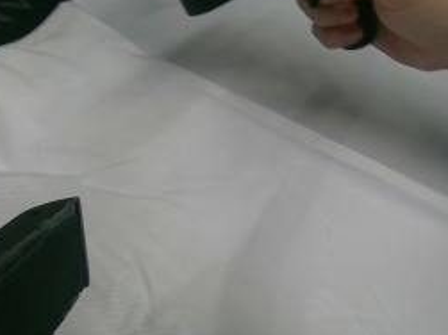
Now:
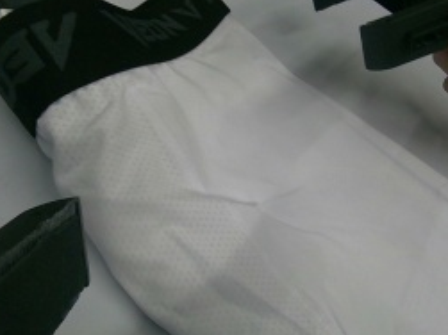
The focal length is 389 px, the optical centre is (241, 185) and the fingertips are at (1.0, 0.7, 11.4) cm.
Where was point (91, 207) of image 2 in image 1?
out of view
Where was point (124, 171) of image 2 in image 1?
out of view
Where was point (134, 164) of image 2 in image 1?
out of view
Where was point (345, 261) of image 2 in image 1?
[181, 221]
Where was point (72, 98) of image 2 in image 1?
out of view
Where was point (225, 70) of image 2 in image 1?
[61, 56]
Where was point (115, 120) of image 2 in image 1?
out of view
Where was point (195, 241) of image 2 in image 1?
out of view
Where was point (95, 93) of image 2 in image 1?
out of view
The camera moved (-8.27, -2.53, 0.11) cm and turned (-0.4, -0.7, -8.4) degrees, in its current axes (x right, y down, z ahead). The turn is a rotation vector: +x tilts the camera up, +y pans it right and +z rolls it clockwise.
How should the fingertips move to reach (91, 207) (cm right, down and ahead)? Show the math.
Same point in image 1: out of view, so can't triangulate
Estimated depth ~ 14.3 cm
Right of the camera = (x - centre x) * depth / focal length = (91 - 241) * 14.3 / 389 = -5.5 cm
Down from the camera = (y - centre y) * depth / focal length = (207 - 185) * 14.3 / 389 = 0.8 cm
Offset = (right, down, depth) - fingertips = (-5.5, 0.8, 14.3) - (1.0, 0.7, 11.4) = (-6.5, 0.1, 2.9) cm
Between the fingers? no
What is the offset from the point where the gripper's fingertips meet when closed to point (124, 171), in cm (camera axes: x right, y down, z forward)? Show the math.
Same point in image 1: out of view, so can't triangulate
Estimated depth ~ 14.4 cm
Right of the camera = (x - centre x) * depth / focal length = (124 - 241) * 14.4 / 389 = -4.3 cm
Down from the camera = (y - centre y) * depth / focal length = (171 - 185) * 14.4 / 389 = -0.5 cm
Offset = (right, down, depth) - fingertips = (-4.3, -0.5, 14.4) - (1.0, 0.7, 11.4) = (-5.3, -1.2, 3.0) cm
Between the fingers? no
